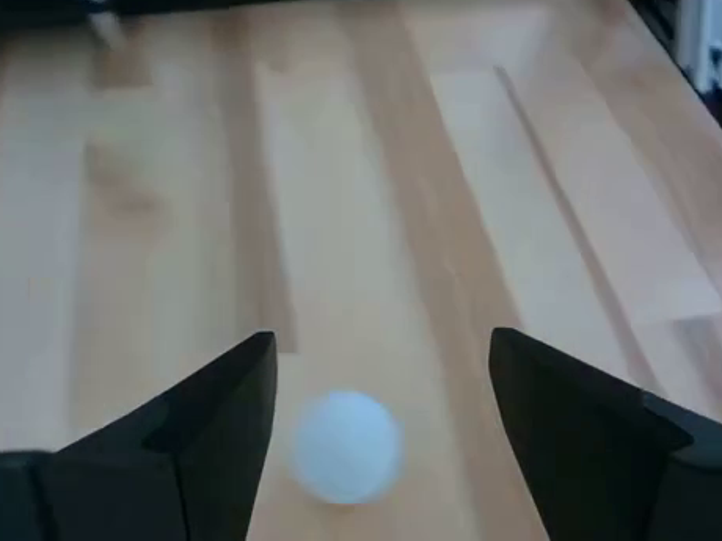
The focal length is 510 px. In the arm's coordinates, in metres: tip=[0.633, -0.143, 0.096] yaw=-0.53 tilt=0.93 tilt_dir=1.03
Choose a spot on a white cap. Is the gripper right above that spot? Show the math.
White cap: at (347, 444)
Spot straight below the gripper: (372, 391)
Error right in the picture ≈ -0.007 m
Error up in the picture ≈ -0.013 m
Picture right, in the arm's axes = (cos(yaw), sin(yaw)) = (cos(-0.53), sin(-0.53)) = (0.863, -0.506)
Picture up, in the arm's axes = (-sin(yaw), cos(yaw)) = (0.506, 0.863)
Move = error right · picture right + error up · picture up = -0.007 · (0.863, -0.506) + (-0.013) · (0.506, 0.863) = (-0.013, -0.008) m
Goal = tip + move = (0.633, -0.143) + (-0.013, -0.008) = (0.620, -0.151) m
Distance to move = √((-0.013)² + (-0.008)²) = 0.015 m
Lined up (within 0.02 m)? 0.015 < 0.02, so yes
